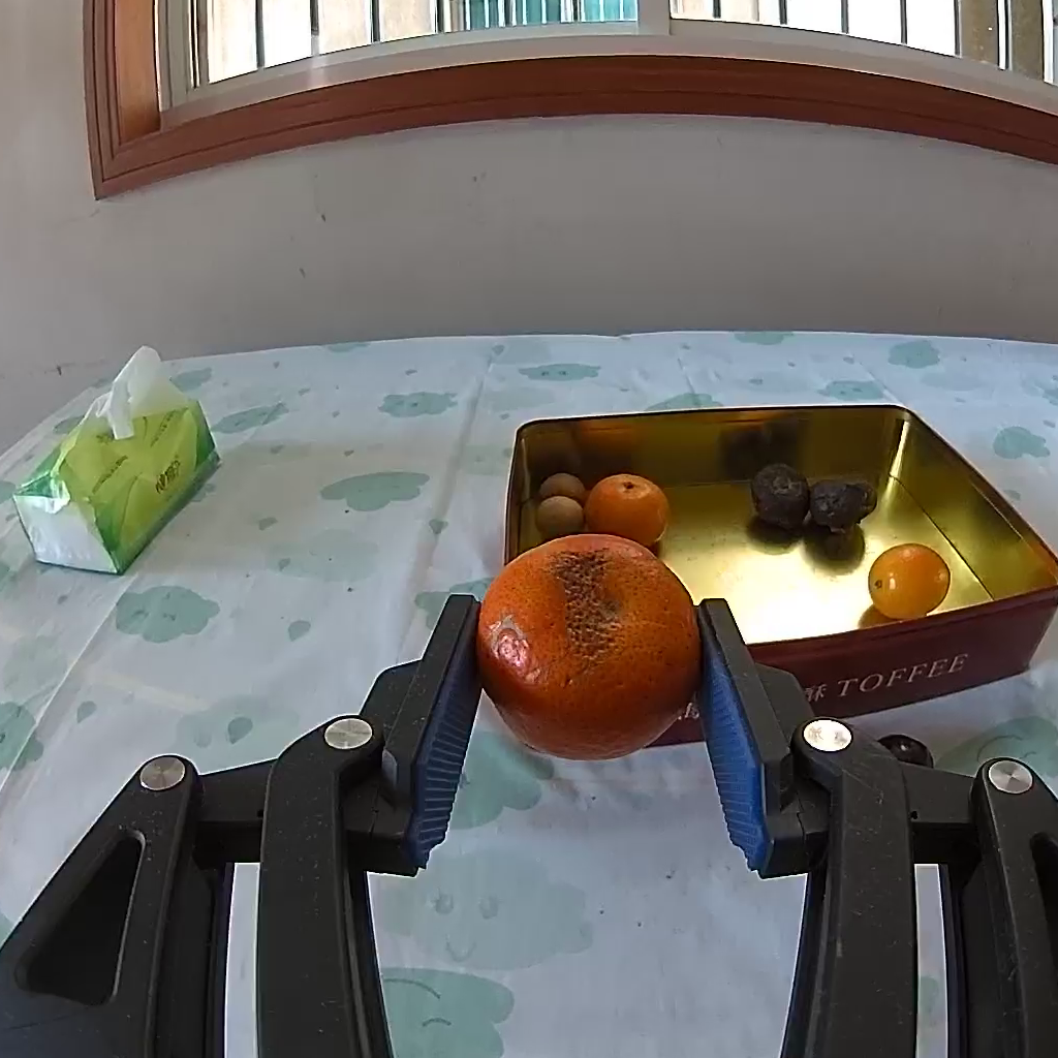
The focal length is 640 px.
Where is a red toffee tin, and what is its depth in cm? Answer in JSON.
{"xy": [902, 674], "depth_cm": 21.5}
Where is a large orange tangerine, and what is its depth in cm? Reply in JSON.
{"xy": [587, 647], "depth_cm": 10.0}
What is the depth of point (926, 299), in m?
0.708
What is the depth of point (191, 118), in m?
0.706
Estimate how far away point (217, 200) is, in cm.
67.2
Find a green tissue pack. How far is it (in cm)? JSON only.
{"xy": [117, 485], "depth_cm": 30.7}
